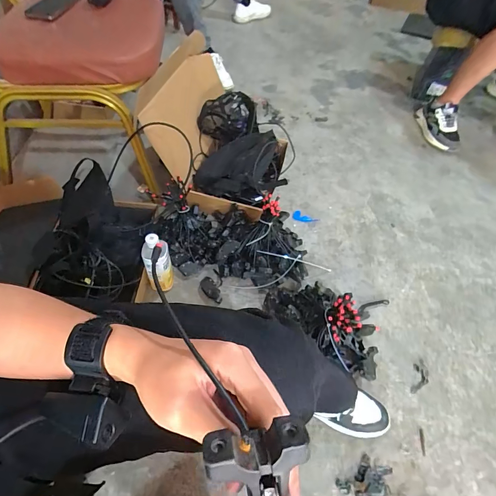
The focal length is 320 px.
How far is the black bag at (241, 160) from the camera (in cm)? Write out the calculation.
Endpoints: (193, 181), (277, 181)
Actual span ≈ 26.3 cm
Apparent span = 277 - 193 = 84 px
Distance from the camera = focal length · actual span / apparent span = 320 · 26.3 / 84 = 100.2 cm
